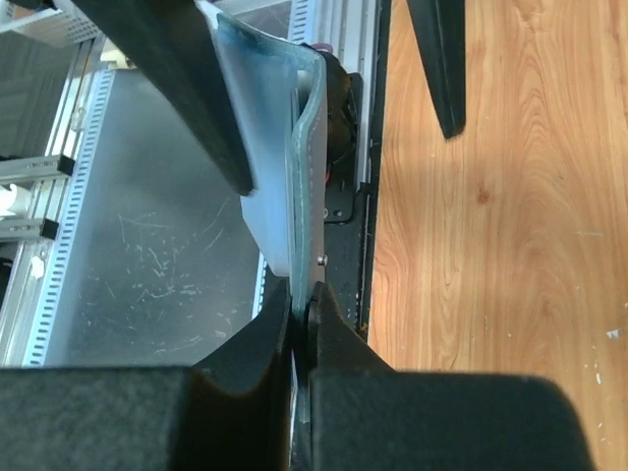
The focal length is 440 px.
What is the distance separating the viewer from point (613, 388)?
365mm

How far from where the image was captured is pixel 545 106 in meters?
0.46

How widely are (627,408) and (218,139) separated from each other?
40.6 centimetres

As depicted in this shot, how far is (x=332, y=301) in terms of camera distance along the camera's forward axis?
0.12 meters

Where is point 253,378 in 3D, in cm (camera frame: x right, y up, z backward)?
(-0.9, -2.3, -7.0)

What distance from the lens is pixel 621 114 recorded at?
0.42 meters

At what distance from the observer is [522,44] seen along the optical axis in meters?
0.49

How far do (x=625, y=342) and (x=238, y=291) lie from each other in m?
0.40

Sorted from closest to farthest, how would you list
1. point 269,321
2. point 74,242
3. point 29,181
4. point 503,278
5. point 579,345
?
point 269,321, point 579,345, point 503,278, point 74,242, point 29,181

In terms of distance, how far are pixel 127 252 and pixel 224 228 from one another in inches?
6.40

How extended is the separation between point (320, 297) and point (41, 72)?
9.314 ft

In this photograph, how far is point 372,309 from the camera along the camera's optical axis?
0.47 meters

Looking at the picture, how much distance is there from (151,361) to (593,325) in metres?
0.49

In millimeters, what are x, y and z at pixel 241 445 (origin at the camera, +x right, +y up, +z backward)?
(-9, -25, -53)

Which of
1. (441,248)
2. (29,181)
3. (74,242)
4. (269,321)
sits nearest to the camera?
(269,321)

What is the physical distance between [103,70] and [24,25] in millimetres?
143

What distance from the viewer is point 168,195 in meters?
0.63

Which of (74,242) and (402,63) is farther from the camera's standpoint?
(74,242)

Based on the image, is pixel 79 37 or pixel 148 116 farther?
pixel 79 37

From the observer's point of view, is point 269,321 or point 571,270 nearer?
point 269,321

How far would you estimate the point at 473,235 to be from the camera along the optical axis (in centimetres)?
44.7

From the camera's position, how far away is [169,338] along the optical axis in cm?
55.6

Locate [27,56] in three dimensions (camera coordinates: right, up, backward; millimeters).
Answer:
(-1614, 1012, -2487)
